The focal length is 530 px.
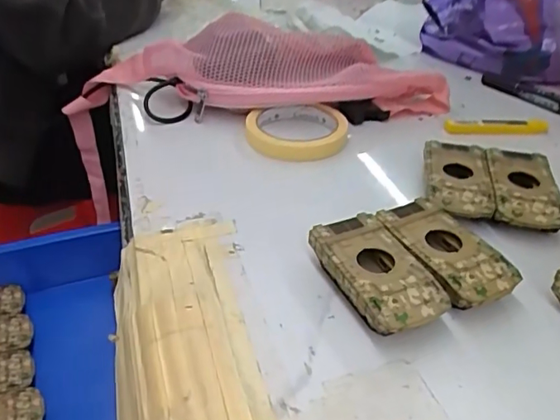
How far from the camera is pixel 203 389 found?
278 millimetres

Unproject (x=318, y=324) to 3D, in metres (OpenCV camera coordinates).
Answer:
(0.023, 0.071, 0.328)

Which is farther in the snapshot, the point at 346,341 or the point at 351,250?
the point at 351,250

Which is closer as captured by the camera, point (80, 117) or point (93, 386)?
point (93, 386)

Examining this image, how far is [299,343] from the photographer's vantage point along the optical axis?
0.314 m

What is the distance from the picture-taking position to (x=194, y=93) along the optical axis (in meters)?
0.554

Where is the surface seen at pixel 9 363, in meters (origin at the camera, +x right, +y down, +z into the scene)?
(-0.282, 0.160, 0.555)

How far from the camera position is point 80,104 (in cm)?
64.6

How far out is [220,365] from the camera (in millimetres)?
295

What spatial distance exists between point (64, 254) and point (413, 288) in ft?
1.558

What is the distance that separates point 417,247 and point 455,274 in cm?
3.2

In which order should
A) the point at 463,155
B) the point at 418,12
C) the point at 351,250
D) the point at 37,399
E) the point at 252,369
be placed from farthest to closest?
the point at 418,12 > the point at 37,399 > the point at 463,155 > the point at 351,250 > the point at 252,369

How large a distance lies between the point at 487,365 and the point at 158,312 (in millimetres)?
197

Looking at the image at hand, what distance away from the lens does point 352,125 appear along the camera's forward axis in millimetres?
534

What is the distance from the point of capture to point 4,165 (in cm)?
80.3

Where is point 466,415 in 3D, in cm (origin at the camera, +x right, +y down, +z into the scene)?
(9.8, 10.9, 28.2)

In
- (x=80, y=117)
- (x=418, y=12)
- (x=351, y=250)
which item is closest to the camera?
(x=351, y=250)

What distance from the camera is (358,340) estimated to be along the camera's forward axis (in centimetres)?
31.7

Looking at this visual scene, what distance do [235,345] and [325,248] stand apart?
8.7cm

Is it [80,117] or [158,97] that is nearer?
[158,97]

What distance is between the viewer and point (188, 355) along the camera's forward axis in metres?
0.297

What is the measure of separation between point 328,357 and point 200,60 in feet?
1.146

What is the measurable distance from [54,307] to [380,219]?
1.499 ft
